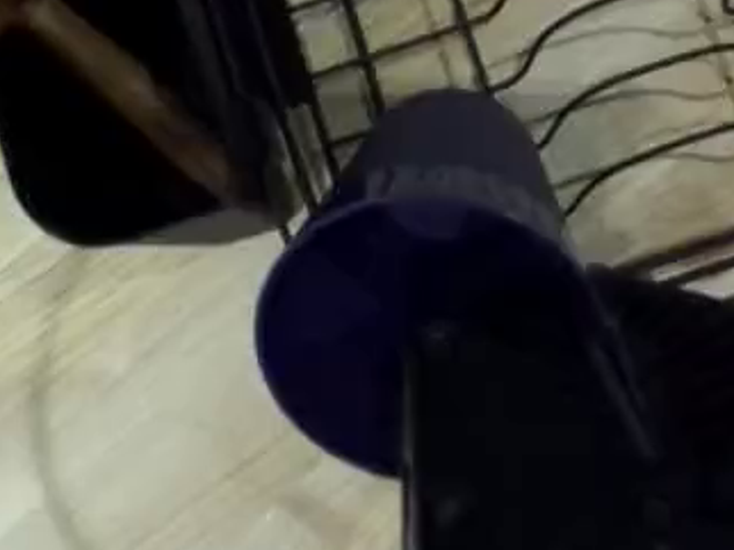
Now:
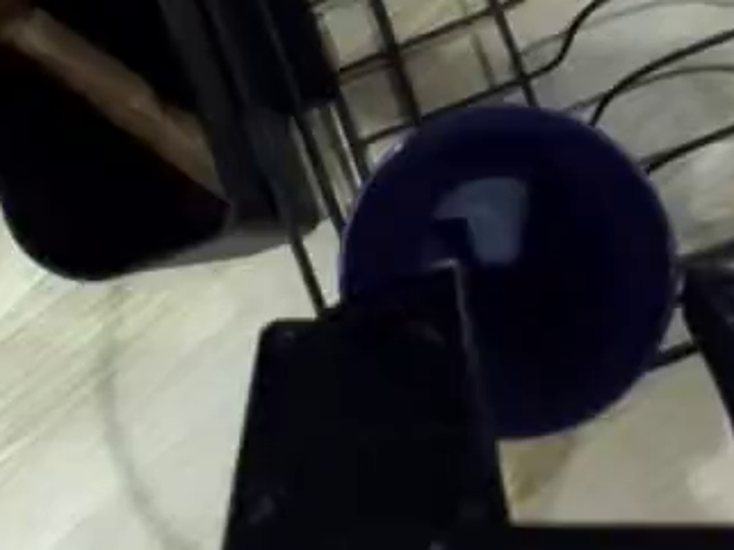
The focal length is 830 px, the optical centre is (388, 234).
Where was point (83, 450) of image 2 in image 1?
[42, 435]
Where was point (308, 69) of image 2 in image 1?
[288, 70]
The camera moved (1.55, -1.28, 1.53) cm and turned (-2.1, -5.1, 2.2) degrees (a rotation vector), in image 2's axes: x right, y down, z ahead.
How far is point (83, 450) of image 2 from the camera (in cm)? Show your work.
Match in image 1: (42, 435)
Lens distortion: small
Corrected for the turn = (42, 435) rotated by (2.1, 5.1, -2.2) degrees = (135, 408)
Disparity in x = 135 - 83 = 52 px
Pixels from centre = 135 - 388 = -253 px
Depth = (focal length * move right - pixels from centre * move ahead) / disparity = (830 * 1.55 - (-253) * 1.53) / 52 = (1286.5 - (-387.09)) / 52 = 1673.59 / 52 = 32.2 cm
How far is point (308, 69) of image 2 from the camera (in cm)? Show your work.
Match in image 1: (288, 70)
Lens distortion: small
Corrected for the turn = (288, 70) rotated by (2.1, 5.1, -2.2) degrees = (355, 42)
Disparity in x = 355 - 308 = 47 px
Pixels from centre = 355 - 388 = -33 px
Depth = (focal length * move right - pixels from centre * move ahead) / disparity = (830 * 1.55 - (-33) * 1.53) / 47 = (1286.5 - (-50.49)) / 47 = 1336.99 / 47 = 28.4 cm
